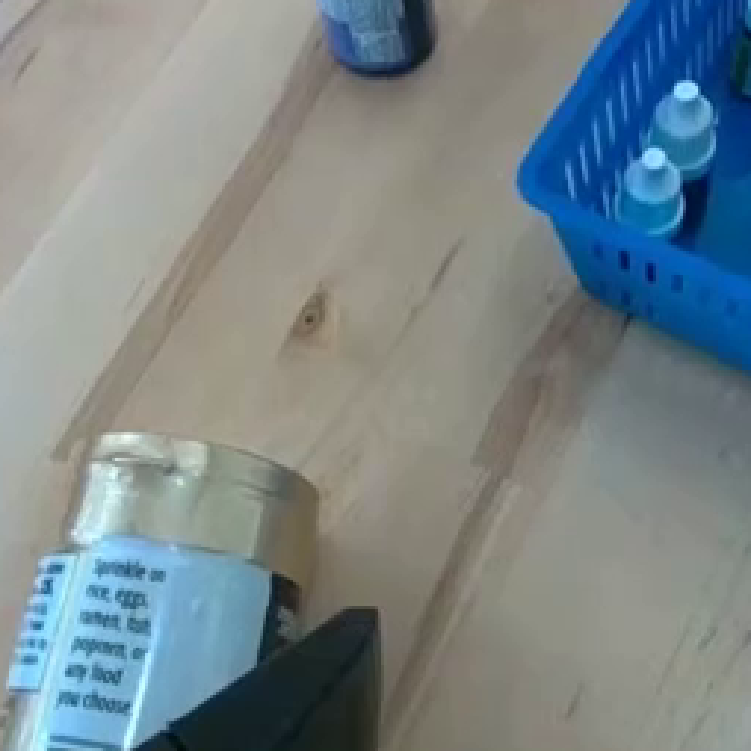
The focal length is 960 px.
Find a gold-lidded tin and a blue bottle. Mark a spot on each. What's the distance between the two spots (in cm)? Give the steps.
Gold-lidded tin: pixel (170, 589), depth ≈ 19.3 cm
Blue bottle: pixel (359, 31), depth ≈ 28.4 cm
Difference in the image plane ≈ 15.8 cm
Depth difference = 28.4 - 19.3 = 9.1 cm
Total distance = √(difference in the image plane² + depth difference²) = √(15.8² + 9.1²) = 18.2 cm
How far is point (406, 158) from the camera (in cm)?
29.1
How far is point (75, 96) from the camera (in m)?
0.308
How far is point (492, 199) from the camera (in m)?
0.284
